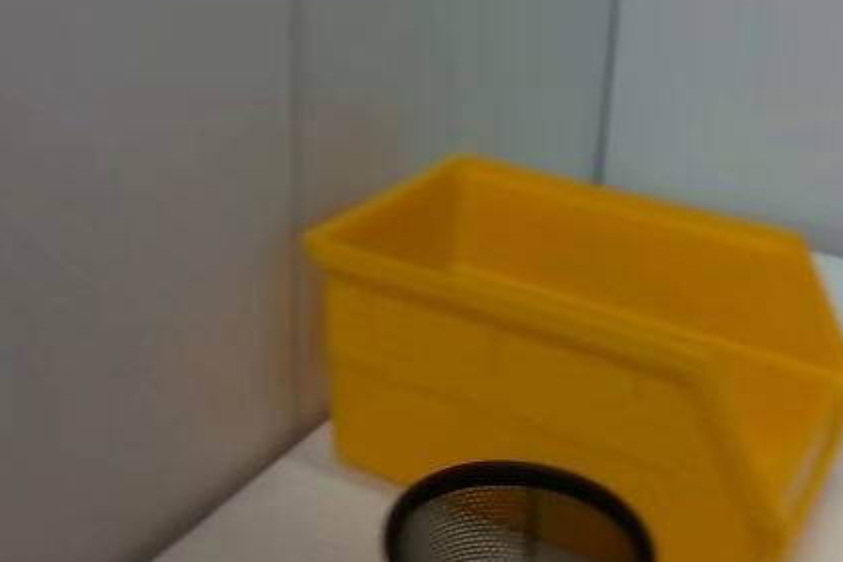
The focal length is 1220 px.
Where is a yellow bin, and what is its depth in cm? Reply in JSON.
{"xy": [581, 346], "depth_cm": 48.3}
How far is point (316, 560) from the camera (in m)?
0.520
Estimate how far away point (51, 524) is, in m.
0.467
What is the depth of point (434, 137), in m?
0.677
